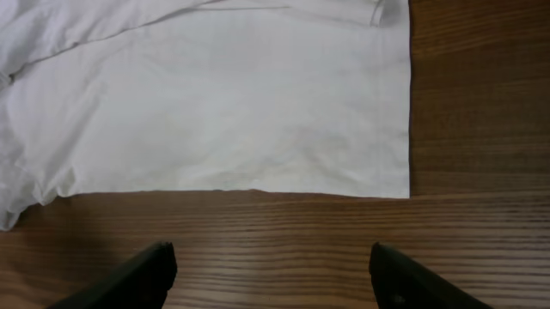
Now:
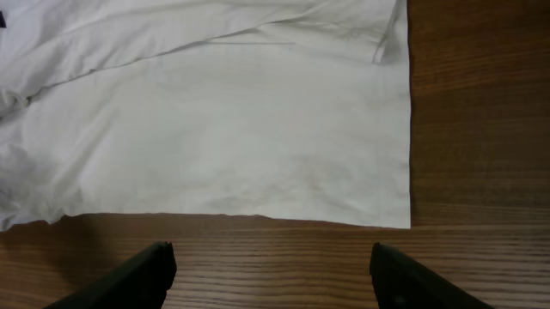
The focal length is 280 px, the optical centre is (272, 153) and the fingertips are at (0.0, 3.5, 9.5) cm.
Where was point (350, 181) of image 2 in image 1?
[348, 152]
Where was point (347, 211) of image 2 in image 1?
[346, 182]
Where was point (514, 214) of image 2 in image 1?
[515, 180]
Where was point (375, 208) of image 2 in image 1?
[374, 178]
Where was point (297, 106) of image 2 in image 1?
[292, 75]
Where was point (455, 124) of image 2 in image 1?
[456, 88]
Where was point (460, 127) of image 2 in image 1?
[462, 92]
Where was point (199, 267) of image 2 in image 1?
[197, 244]
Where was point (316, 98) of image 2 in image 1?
[312, 66]
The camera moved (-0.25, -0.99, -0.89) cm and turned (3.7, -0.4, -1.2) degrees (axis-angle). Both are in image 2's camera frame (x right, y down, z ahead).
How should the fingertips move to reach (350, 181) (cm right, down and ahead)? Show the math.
Same point in image 1: (348, 152)
Lens distortion: small
Corrected for the turn = (348, 152) rotated by (-3.7, 0.4, 1.2) degrees = (350, 172)
Disparity in y = 172 - 181 = -9 px, too small to triangulate
Estimated depth: about 27.0 cm
Right of the camera = (x - centre x) * depth / focal length = (350 - 272) * 27.0 / 280 = 7.5 cm
Down from the camera = (y - centre y) * depth / focal length = (181 - 153) * 27.0 / 280 = 2.7 cm
From the fingertips = (right, down, depth) - fingertips = (7.5, 2.7, 27.0) - (0.0, 3.5, 9.5) = (7.5, -0.8, 17.5) cm
Would the fingertips close on that exact spot? no
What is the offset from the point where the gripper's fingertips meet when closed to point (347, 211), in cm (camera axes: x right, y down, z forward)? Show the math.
Same point in image 1: (346, 182)
Lens distortion: small
Corrected for the turn = (346, 182) rotated by (-3.7, 0.4, 1.2) degrees = (348, 202)
Disparity in y = 202 - 211 = -9 px, too small to triangulate
Estimated depth: about 27.1 cm
Right of the camera = (x - centre x) * depth / focal length = (347 - 272) * 27.1 / 280 = 7.3 cm
Down from the camera = (y - centre y) * depth / focal length = (211 - 153) * 27.1 / 280 = 5.6 cm
From the fingertips = (right, down, depth) - fingertips = (7.3, 5.6, 27.1) - (0.0, 3.5, 9.5) = (7.3, 2.1, 17.6) cm
Would the fingertips close on that exact spot? no
